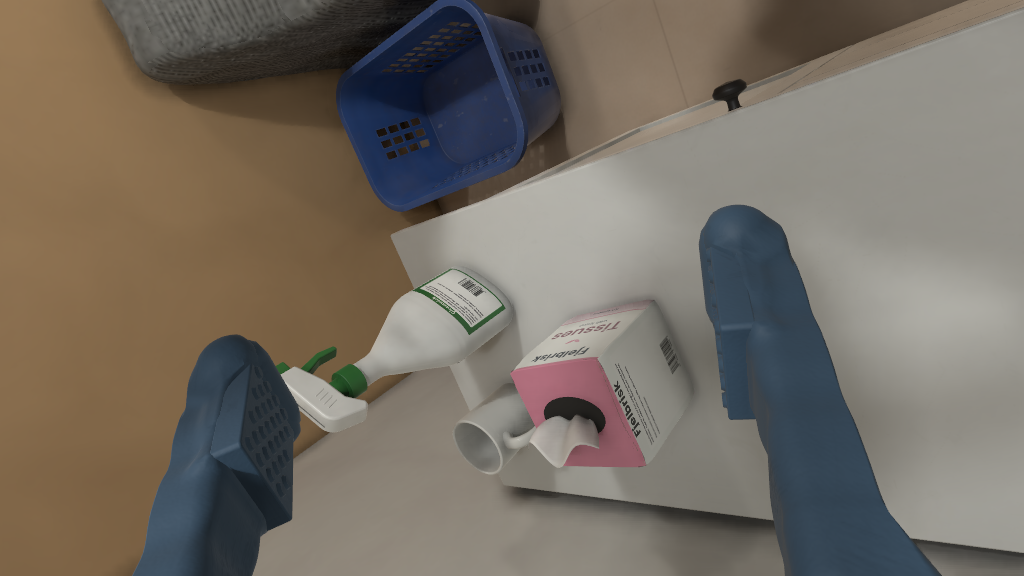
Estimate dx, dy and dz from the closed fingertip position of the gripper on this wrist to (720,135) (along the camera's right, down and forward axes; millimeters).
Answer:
(180, -135, 337)

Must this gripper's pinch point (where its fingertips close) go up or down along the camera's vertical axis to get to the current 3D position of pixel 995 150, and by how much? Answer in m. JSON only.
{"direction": "up", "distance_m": 0.099}

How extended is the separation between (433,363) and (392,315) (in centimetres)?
7.2

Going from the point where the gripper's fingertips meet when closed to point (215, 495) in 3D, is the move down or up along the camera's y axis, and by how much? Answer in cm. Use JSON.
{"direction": "down", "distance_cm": 2.7}

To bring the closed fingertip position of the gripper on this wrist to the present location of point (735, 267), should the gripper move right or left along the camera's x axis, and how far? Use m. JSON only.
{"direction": "right", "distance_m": 0.049}

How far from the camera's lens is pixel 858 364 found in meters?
0.48

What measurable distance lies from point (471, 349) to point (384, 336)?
0.10 meters

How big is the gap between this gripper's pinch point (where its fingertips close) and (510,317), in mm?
561

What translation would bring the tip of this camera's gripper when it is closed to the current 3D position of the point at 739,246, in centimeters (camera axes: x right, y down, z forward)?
(5.1, -1.6, -2.4)

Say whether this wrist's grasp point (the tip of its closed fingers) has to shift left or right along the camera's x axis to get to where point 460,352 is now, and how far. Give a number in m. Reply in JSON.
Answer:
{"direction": "left", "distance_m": 0.051}

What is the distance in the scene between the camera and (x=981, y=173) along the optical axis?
38.2cm

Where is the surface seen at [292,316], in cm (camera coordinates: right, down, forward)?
(-56.1, 7.3, 144.9)

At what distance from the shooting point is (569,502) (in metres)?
0.80

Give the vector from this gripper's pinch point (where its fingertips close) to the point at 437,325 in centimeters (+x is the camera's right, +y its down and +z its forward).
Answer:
(-7.6, 3.3, 49.0)

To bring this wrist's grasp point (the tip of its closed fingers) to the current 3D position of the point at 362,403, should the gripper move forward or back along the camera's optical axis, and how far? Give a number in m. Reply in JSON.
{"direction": "forward", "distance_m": 0.408}

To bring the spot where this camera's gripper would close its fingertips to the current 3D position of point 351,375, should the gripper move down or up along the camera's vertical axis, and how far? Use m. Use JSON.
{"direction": "down", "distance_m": 0.078}

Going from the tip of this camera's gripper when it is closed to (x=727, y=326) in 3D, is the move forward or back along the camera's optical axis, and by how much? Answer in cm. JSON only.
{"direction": "back", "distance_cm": 4.2}

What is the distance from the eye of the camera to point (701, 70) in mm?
1218

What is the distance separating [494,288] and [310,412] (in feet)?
0.85

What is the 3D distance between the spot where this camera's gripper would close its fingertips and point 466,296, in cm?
53.5
